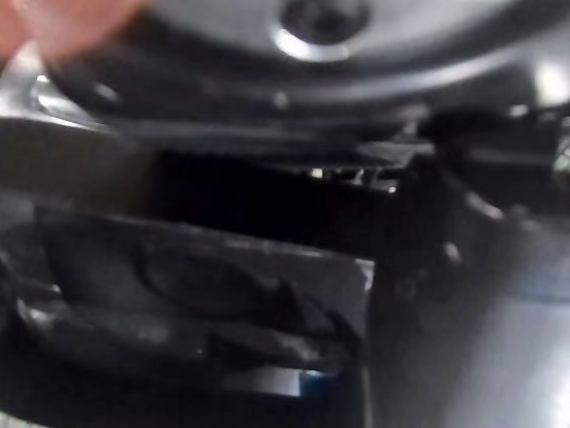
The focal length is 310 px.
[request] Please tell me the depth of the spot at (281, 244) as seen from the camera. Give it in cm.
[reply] approximately 8.6 cm
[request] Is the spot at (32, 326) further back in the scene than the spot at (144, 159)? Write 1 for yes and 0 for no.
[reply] 1
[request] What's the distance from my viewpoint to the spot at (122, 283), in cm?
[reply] approximately 10.6 cm
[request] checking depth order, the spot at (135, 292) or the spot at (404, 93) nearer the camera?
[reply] the spot at (404, 93)
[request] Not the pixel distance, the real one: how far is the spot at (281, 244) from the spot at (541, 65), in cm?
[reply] approximately 6.6 cm
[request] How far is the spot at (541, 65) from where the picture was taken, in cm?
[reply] approximately 4.2 cm
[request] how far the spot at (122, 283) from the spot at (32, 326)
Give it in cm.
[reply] approximately 4.8 cm
